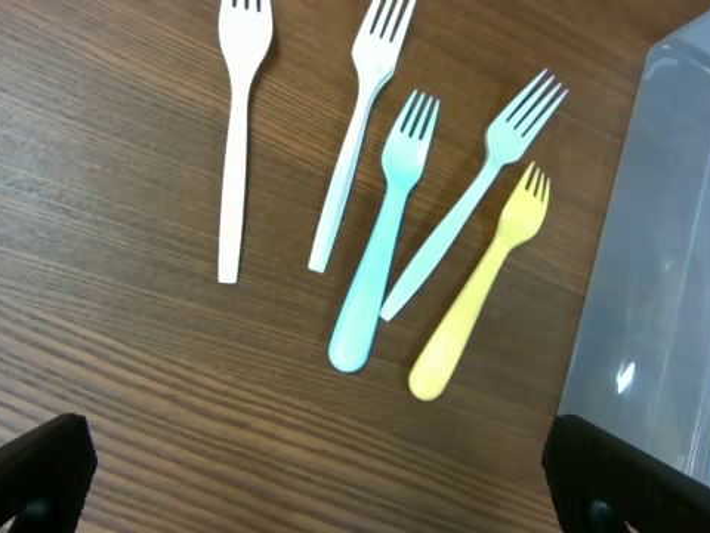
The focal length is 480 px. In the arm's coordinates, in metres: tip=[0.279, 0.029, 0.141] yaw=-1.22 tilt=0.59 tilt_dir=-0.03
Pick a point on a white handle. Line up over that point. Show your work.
White handle: at (235, 156)
Spot straight below the gripper: (246, 356)
Gap right in the image ≈ -0.008 m
Gap up in the image ≈ 0.103 m
Image right, in the arm's axes = (cos(yaw), sin(yaw)) = (cos(-1.22), sin(-1.22)) = (0.344, -0.939)
Image up, in the arm's axes = (-sin(yaw), cos(yaw)) = (0.939, 0.344)
Move = gap right · image right + gap up · image up = -0.008 · (0.344, -0.939) + 0.103 · (0.939, 0.344) = (0.094, 0.043) m
New position = tip + move = (0.279, 0.029) + (0.094, 0.043) = (0.373, 0.072) m
Distance to move = √(0.094² + 0.043²) = 0.103 m
Lined up to begin with (within 0.02 m)? 0.103 ≥ 0.02, so no
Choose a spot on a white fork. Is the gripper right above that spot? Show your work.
White fork: at (244, 27)
Spot straight below the gripper: (246, 356)
Gap right in the image ≈ -0.006 m
Gap up in the image ≈ 0.169 m
Image right, in the arm's axes = (cos(yaw), sin(yaw)) = (cos(-1.22), sin(-1.22)) = (0.344, -0.939)
Image up, in the arm's axes = (-sin(yaw), cos(yaw)) = (0.939, 0.344)
Move = gap right · image right + gap up · image up = -0.006 · (0.344, -0.939) + 0.169 · (0.939, 0.344) = (0.157, 0.064) m
New position = tip + move = (0.279, 0.029) + (0.157, 0.064) = (0.436, 0.093) m
Distance to move = √(0.157² + 0.064²) = 0.170 m
Lined up (within 0.02 m)? 0.170 ≥ 0.02, so no
